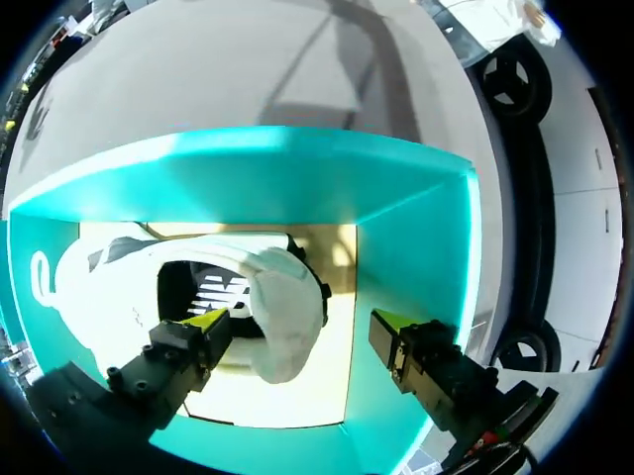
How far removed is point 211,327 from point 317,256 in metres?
0.127

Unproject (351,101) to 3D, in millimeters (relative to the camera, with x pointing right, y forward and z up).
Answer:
(47, 201, 156)

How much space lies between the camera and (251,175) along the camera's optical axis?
0.242 feet

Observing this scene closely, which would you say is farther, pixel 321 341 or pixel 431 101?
pixel 431 101

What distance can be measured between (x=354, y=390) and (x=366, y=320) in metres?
0.096

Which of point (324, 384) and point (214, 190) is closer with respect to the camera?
point (214, 190)

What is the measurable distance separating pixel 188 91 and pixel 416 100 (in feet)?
0.966

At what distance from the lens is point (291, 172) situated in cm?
7.2

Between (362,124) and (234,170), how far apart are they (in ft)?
0.620

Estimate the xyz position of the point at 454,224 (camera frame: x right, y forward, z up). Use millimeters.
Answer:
(63, 76, 6)

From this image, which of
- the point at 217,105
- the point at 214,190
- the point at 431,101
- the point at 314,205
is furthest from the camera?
the point at 431,101

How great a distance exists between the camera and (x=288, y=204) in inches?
4.74

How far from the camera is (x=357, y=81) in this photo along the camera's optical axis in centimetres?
20.3

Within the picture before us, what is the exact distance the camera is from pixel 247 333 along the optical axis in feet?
0.427

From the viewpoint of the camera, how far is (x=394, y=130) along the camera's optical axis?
20.9 cm

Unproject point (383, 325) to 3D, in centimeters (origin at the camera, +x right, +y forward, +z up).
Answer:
(3.5, 8.9, -4.2)

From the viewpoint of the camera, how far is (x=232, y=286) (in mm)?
137

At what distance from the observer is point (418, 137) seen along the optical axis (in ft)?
0.700

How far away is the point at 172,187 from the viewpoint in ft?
0.258

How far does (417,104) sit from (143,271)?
1.092 ft

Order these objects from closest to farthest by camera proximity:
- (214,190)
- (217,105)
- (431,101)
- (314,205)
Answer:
(214,190) < (314,205) < (217,105) < (431,101)

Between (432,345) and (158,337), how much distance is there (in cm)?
10.5

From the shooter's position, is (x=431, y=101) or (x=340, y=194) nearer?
(x=340, y=194)
